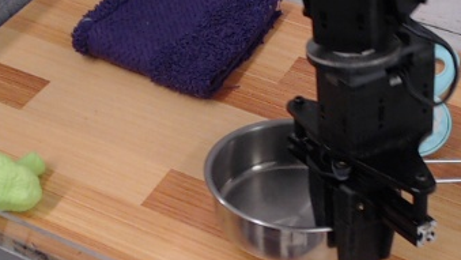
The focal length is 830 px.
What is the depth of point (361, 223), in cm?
36.4
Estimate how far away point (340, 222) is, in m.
0.372
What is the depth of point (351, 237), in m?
0.368
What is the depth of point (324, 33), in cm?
34.1
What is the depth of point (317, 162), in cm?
38.2
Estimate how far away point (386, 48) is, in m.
0.341
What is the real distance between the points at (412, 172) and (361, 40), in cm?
5.8
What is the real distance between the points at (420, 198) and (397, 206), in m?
0.016
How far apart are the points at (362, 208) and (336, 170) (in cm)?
2.7
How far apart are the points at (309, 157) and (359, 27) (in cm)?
7.8
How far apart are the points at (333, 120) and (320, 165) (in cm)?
2.9
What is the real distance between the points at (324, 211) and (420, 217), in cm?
5.9
